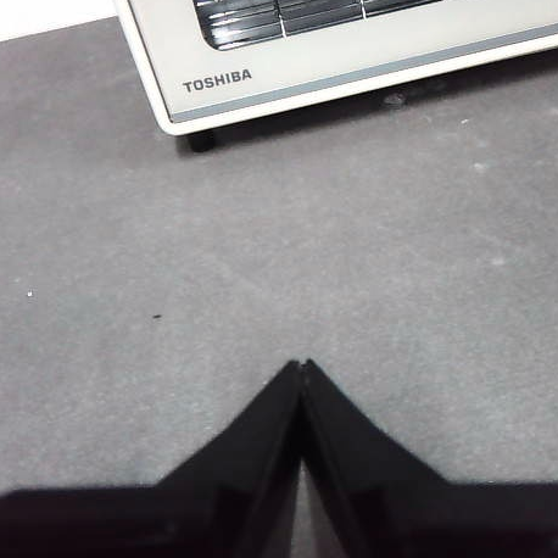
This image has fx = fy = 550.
Straight-line range from the fingertips to the oven seen at (389, 34): 288 mm.
